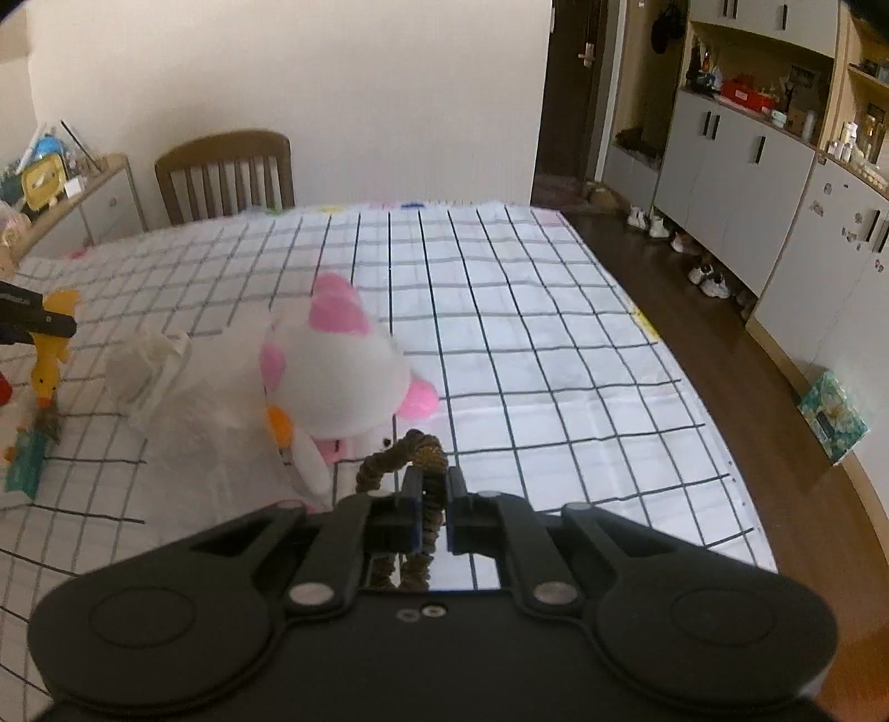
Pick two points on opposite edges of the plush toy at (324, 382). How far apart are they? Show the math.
Actual size ~ 8.3 cm
Opposite edges: (271, 422), (388, 334)
Size in the image = sqrt((388 - 271)**2 + (422 - 334)**2) = 146 px
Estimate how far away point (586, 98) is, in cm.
227.6
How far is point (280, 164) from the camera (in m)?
0.90
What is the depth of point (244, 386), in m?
0.23
